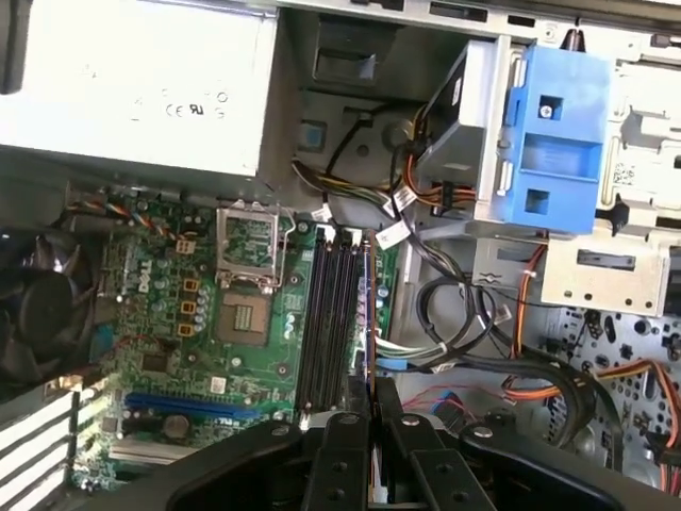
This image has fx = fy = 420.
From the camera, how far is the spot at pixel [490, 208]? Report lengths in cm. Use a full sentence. From the viewpoint of this photo, the spot at pixel [490, 208] is 20.0 cm away.
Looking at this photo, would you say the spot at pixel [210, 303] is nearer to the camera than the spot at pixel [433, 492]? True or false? False.
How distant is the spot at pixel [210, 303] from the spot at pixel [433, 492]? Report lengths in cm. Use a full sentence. distance from the spot at pixel [433, 492] to the spot at pixel [210, 303] is roughly 29.1 cm
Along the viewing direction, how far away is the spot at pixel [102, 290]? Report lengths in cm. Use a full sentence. The spot at pixel [102, 290] is at a depth of 34.0 cm.
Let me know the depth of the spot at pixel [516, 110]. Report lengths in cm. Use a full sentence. The distance between the lens and the spot at pixel [516, 110] is 19.7 cm.
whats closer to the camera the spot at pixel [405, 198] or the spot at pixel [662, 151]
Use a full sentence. Of the spot at pixel [662, 151] and the spot at pixel [405, 198], the one nearer the lens is the spot at pixel [662, 151].
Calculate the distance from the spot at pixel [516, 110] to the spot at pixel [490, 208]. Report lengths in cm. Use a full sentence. In the real scene, the spot at pixel [516, 110] and the spot at pixel [490, 208] are separated by 4.8 cm, point to point.
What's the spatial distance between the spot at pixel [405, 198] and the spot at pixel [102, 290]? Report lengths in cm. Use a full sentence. From the spot at pixel [405, 198] to the spot at pixel [102, 290] it is 25.4 cm.
